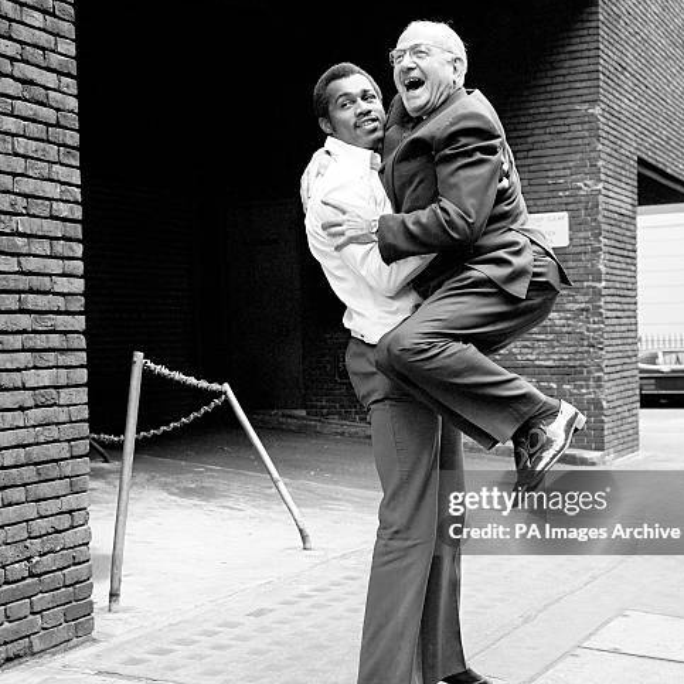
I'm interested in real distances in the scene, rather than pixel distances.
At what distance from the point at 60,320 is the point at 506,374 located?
219 centimetres

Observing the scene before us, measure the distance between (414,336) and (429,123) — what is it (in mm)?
651

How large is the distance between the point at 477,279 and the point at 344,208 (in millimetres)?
501

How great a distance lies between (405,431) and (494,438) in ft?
1.14

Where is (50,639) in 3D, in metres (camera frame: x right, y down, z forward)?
(-1.22, 1.24, 4.60)

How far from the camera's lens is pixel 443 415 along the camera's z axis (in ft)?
11.3

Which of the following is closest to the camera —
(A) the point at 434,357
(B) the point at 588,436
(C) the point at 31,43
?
(A) the point at 434,357

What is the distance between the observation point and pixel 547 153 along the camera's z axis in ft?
40.2

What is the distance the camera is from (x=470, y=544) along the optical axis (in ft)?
13.2

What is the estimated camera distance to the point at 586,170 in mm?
12013

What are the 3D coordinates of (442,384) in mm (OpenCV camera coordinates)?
(301, 127, 3315)

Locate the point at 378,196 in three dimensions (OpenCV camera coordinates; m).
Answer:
(0.12, -0.47, 3.59)

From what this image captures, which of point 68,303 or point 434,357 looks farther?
point 68,303

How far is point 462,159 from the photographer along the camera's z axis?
3303 mm

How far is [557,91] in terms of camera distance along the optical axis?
12.2 m

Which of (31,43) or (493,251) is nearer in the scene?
(493,251)

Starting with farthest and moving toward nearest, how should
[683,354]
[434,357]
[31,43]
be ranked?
[683,354], [31,43], [434,357]

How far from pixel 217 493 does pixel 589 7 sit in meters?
6.73

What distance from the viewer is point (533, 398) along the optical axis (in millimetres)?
3362

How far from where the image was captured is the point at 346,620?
5103mm

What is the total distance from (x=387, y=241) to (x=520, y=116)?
31.2 feet

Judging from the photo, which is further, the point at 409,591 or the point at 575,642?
the point at 575,642

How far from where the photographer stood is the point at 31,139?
4598 millimetres
